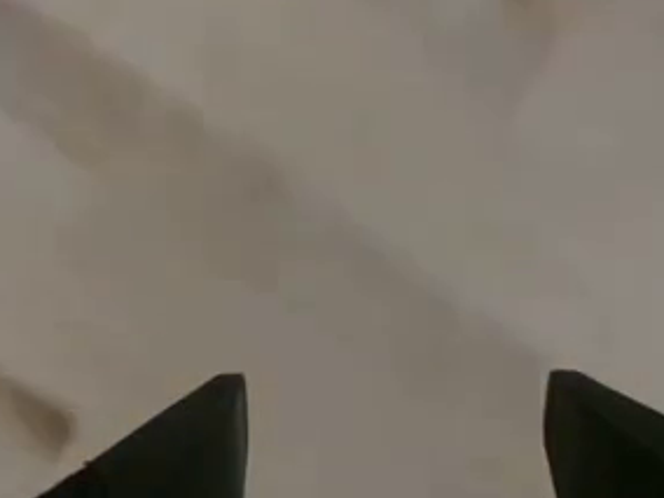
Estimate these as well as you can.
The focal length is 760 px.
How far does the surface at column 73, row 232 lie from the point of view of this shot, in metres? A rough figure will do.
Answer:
Around 0.20m.
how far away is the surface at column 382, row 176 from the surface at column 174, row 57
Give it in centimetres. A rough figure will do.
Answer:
Best guess: 6cm.
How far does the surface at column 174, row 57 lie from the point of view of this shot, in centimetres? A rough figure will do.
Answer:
It's roughly 19cm from the lens.
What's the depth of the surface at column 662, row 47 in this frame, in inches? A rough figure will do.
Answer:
Around 7in.
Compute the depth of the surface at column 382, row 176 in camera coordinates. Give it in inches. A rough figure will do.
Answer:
I'd estimate 8in.
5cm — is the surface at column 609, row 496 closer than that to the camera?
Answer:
No
